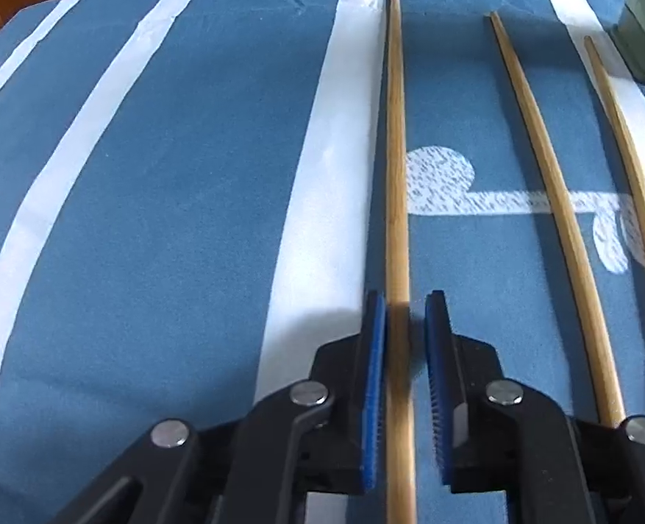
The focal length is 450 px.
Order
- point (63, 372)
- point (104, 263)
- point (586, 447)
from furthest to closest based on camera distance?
point (104, 263), point (63, 372), point (586, 447)

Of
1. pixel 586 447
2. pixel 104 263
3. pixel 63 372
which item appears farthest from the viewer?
pixel 104 263

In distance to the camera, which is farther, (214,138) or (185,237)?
(214,138)

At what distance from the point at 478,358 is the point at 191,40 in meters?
0.221

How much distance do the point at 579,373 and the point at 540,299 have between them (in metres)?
0.026

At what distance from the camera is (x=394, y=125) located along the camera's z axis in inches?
6.39

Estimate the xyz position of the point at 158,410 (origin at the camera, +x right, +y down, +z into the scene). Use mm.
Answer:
(-49, 44, 122)

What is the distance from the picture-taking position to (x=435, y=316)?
10.6cm

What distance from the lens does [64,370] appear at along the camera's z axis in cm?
13.1

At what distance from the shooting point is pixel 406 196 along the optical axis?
0.146 meters

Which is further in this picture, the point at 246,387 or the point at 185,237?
the point at 185,237

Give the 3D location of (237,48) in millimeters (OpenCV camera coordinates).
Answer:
(-47, -106, 210)

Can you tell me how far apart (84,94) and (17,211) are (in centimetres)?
7.8

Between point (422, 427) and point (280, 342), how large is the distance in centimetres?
4.6

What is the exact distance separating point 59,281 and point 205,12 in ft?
0.595

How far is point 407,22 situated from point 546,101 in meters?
0.088

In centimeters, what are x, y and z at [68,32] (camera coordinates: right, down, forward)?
(-19.3, -15.2, 25.9)

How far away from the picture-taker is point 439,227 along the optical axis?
141 millimetres

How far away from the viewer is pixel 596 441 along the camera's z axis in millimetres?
66

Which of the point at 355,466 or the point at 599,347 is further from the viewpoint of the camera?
the point at 599,347

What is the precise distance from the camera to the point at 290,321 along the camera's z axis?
0.431ft

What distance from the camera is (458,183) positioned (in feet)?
0.491

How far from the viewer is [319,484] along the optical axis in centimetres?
7.1
